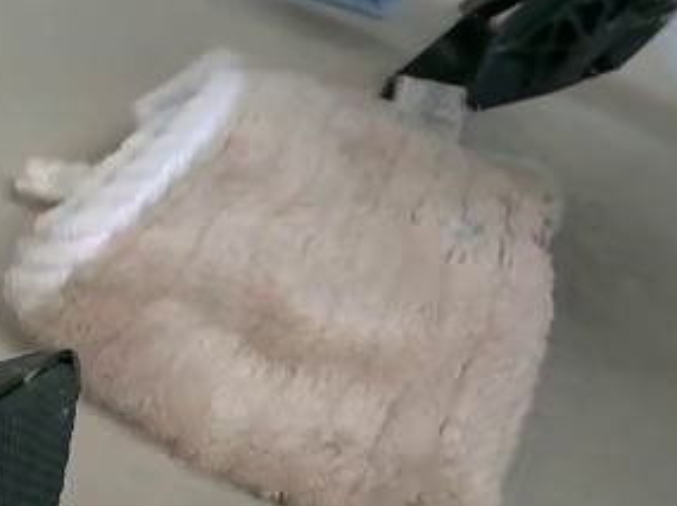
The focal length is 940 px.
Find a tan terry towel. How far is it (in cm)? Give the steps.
Location: (290, 279)
Edges: (24, 189), (535, 377)
Size in the image = sqrt((535 - 24)^2 + (377 - 189)^2) = 544 px
Real size ≈ 13.2 cm
Depth = focal length * real size / size in the image = 940 * 13.2 / 544 = 22.8 cm
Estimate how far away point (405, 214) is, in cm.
24.2
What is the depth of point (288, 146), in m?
0.255
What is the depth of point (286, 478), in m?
0.182
